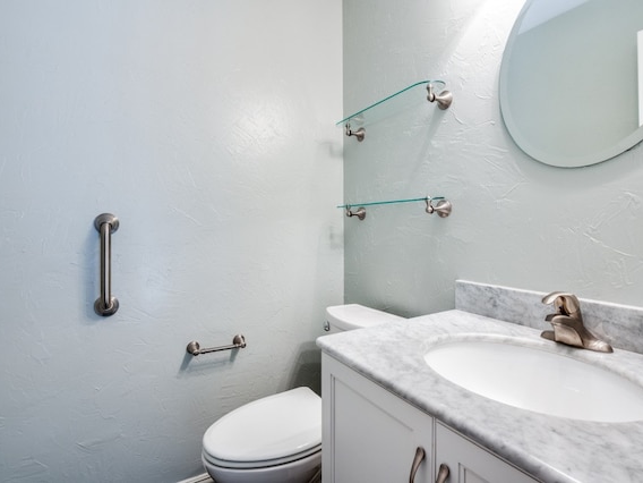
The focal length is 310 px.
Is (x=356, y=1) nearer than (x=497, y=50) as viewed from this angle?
No

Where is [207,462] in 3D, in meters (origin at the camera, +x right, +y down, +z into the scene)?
(-0.32, 0.63, 0.89)

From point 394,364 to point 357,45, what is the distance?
1.42 m

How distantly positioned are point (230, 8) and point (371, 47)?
60 centimetres

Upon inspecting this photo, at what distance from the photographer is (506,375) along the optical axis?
0.68m

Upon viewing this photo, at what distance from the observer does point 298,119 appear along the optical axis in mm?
1410

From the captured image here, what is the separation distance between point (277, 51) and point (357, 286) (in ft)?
3.61

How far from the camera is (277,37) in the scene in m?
1.35

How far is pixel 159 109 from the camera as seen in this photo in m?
1.16

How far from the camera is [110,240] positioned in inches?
41.5

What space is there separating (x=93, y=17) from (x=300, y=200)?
945mm

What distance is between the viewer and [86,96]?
1057 millimetres

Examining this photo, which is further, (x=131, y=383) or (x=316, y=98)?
(x=316, y=98)

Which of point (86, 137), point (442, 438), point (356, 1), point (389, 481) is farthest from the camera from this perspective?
point (356, 1)

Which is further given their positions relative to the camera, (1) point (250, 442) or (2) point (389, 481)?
(1) point (250, 442)

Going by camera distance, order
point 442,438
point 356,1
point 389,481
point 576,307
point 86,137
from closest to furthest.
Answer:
1. point 442,438
2. point 389,481
3. point 576,307
4. point 86,137
5. point 356,1

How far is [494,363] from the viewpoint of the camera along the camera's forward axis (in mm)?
702

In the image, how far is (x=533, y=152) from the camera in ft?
2.56

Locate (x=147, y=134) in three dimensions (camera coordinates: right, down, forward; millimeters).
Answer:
(-627, -386, 1142)

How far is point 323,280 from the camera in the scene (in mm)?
1496

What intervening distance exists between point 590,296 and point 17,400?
1618mm

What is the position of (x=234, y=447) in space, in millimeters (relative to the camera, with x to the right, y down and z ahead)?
(-247, 589, 896)

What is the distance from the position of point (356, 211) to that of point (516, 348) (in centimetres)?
88
